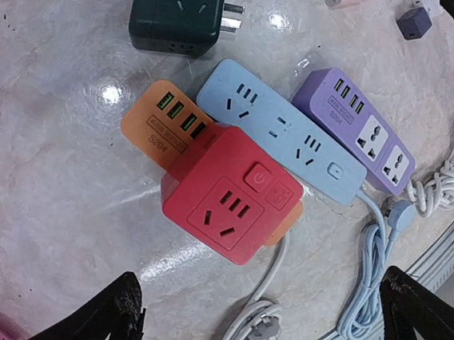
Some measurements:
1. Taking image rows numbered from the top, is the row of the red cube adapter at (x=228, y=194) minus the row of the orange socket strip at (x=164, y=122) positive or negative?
Positive.
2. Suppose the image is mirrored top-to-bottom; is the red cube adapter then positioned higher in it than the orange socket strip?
Yes.
